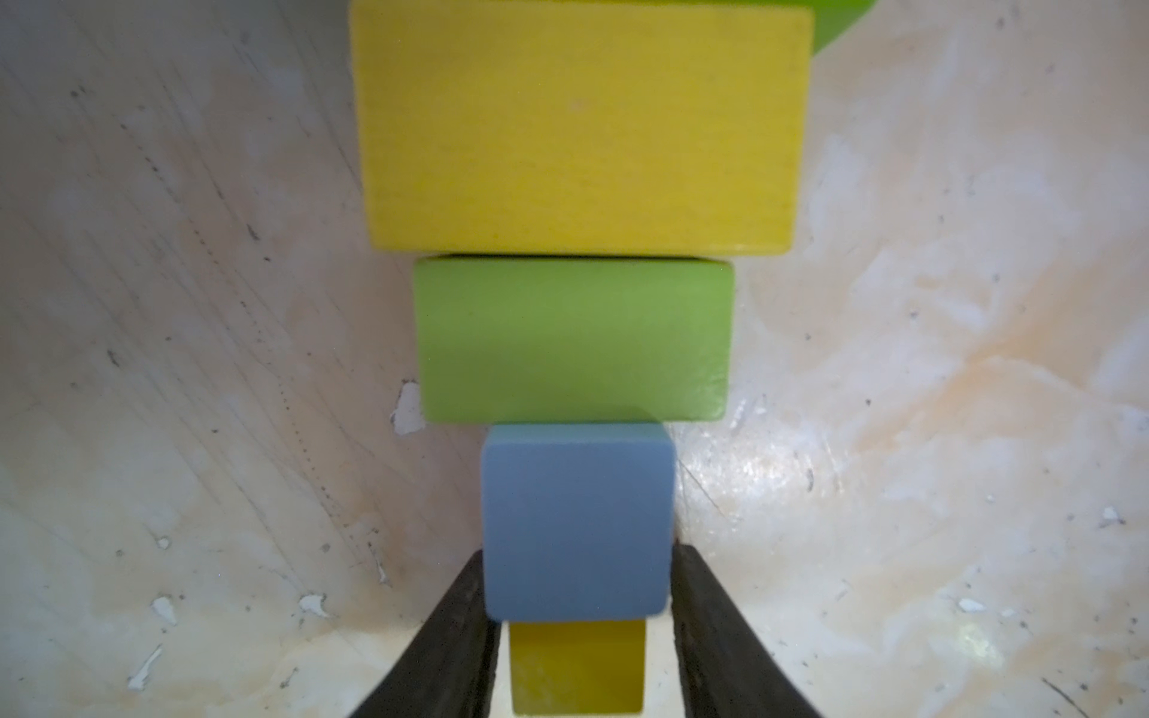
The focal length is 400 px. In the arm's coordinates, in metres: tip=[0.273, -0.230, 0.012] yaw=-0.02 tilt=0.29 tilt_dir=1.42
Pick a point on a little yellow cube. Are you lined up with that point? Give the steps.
Little yellow cube: at (579, 665)
Spot straight below the gripper: (579, 570)
Offset right in the picture ~ -0.001 m
Offset up in the picture ~ -0.001 m
Picture right, in the arm's axes = (cos(yaw), sin(yaw)) = (cos(-0.02), sin(-0.02)) = (1.000, -0.020)
Picture up, in the arm's axes = (-sin(yaw), cos(yaw)) = (0.020, 1.000)
Move = offset right * picture right + offset up * picture up = -0.001 * (1.000, -0.020) + (-0.001) * (0.020, 1.000) = (-0.001, -0.001) m
New position = tip + move = (0.273, -0.230) + (-0.001, -0.001) = (0.272, -0.231) m
Distance to move = sqrt((-0.001)**2 + (-0.001)**2) = 0.001 m
Lined up (within 0.02 m)? 0.001 < 0.02, so yes
